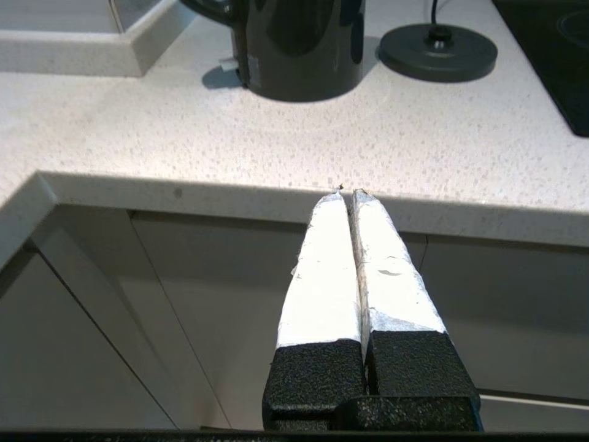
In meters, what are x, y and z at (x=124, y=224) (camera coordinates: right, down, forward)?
(-0.169, 0.004, 0.405)

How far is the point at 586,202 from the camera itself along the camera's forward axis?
0.286 metres

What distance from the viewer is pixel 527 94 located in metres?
0.396

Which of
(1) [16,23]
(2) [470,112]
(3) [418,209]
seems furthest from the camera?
(1) [16,23]

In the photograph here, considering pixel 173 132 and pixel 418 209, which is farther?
pixel 173 132

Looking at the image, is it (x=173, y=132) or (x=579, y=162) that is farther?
(x=173, y=132)

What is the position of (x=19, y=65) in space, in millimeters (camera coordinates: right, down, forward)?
(-331, -188, 496)

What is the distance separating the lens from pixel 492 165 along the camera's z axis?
12.49 inches

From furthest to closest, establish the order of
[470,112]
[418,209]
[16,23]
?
[16,23] > [470,112] > [418,209]

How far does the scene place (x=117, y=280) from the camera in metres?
0.492

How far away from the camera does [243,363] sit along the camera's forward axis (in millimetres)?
653

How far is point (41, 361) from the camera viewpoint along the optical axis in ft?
1.339

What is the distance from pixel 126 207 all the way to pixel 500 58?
0.445 m

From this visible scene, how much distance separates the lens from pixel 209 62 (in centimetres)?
50.2

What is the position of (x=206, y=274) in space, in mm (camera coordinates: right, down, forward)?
(-100, 62, 460)

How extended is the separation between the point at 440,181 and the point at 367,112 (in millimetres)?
119

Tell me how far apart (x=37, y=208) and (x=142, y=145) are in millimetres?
108

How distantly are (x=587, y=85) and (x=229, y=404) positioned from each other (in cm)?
81.0

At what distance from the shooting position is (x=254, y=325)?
541mm

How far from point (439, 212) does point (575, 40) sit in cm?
36.5

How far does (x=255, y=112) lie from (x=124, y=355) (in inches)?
15.27

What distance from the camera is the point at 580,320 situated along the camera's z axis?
0.407 metres
